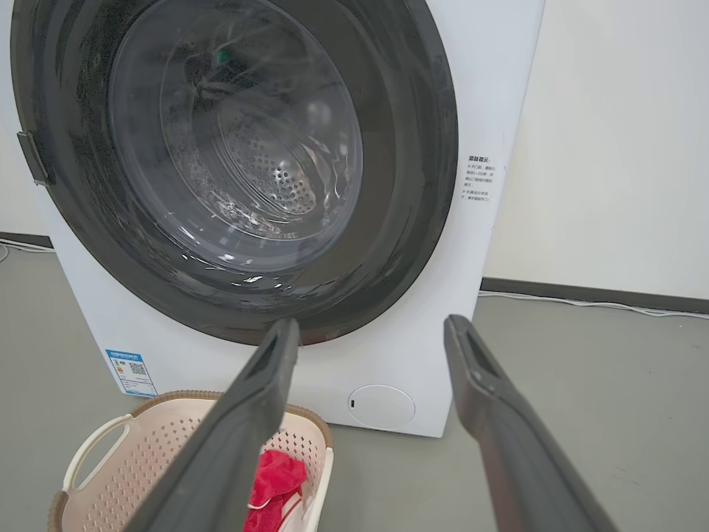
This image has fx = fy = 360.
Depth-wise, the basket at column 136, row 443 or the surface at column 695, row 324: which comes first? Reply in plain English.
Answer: Should be the basket at column 136, row 443.
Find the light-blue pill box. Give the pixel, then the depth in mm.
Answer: There isn't a light-blue pill box in this view.
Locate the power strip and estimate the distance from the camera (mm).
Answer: I can't see the power strip here.
